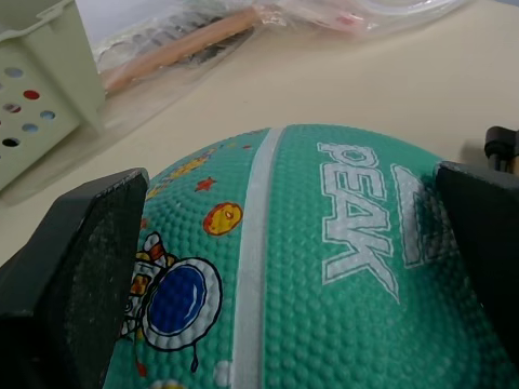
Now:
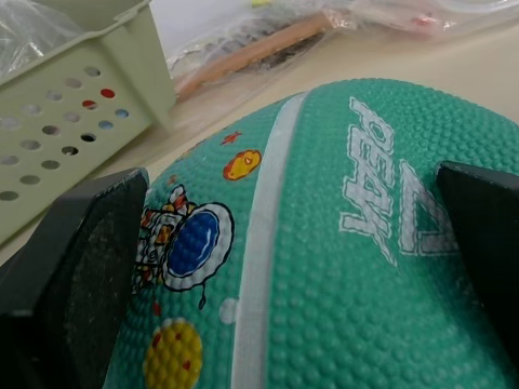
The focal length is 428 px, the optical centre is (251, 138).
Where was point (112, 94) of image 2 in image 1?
[37, 95]
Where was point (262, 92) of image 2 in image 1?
[194, 89]
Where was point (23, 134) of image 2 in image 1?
out of view
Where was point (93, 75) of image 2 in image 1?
[14, 76]
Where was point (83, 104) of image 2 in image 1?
[4, 107]
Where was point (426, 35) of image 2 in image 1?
[350, 34]
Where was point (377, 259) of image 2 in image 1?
moved
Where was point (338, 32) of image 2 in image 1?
[268, 28]
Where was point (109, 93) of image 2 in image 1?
[33, 94]
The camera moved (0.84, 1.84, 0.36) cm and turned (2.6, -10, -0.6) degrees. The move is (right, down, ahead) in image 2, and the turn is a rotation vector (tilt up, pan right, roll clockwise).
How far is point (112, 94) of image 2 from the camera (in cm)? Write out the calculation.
In image 1: (37, 95)
Lens distortion: small
Corrected for the turn = (37, 95) rotated by (-2.6, 10, 0.6) degrees = (125, 115)
Shift in y = 115 - 94 = 21 px
Pixels from centre = 115 - 138 = -23 px
Depth = (focal length * move down - pixels from centre * move ahead) / shift = (428 * 1.84 - (-23) * 0.36) / 21 = (787.52 - (-8.28)) / 21 = 795.8 / 21 = 37.9 cm
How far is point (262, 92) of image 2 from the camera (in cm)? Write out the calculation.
In image 1: (194, 89)
Lens distortion: small
Corrected for the turn = (194, 89) rotated by (-2.6, 10, 0.6) degrees = (270, 109)
Shift in y = 109 - 92 = 17 px
Pixels from centre = 109 - 138 = -29 px
Depth = (focal length * move down - pixels from centre * move ahead) / shift = (428 * 1.84 - (-29) * 0.36) / 17 = (787.52 - (-10.44)) / 17 = 797.96 / 17 = 46.9 cm
